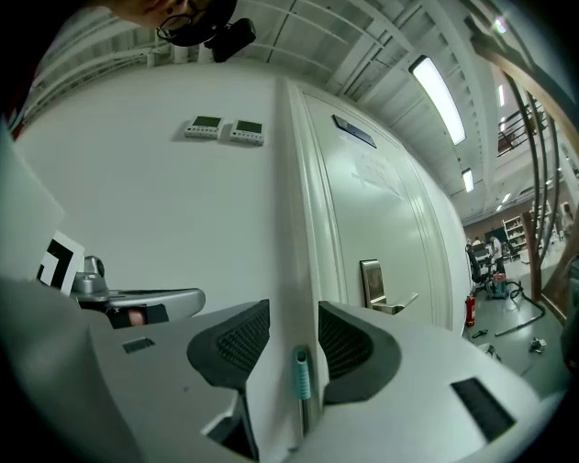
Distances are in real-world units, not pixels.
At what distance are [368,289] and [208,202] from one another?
397 millimetres

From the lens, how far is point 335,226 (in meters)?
0.324

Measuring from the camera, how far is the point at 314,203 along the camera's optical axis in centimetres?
30.4

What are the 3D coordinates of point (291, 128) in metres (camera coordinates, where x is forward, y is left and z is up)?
(0.350, -0.004, 0.300)

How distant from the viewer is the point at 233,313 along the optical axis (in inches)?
3.09

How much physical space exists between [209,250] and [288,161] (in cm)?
27.3

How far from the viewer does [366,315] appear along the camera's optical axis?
69 mm

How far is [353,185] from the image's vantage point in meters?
0.414

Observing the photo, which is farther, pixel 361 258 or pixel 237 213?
pixel 361 258

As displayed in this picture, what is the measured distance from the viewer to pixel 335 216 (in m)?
0.335

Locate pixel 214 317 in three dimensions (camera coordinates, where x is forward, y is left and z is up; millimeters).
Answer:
(68, 44, -50)

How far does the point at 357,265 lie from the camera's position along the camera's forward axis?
316mm

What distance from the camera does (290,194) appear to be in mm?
302

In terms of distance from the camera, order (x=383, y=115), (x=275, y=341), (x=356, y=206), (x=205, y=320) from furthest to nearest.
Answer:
(x=383, y=115) > (x=356, y=206) > (x=275, y=341) > (x=205, y=320)

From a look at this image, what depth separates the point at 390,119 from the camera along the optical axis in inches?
43.77

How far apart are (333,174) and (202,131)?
0.372m

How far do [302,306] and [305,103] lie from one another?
0.792 metres

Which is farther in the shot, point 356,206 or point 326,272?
point 356,206

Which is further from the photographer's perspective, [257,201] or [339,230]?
[339,230]

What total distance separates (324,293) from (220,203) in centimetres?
25.7

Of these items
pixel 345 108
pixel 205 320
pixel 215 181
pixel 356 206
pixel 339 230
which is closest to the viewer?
pixel 205 320

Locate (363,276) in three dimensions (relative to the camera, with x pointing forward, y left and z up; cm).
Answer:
(30.9, -18.3, -11.2)

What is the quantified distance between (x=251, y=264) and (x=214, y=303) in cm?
8.7
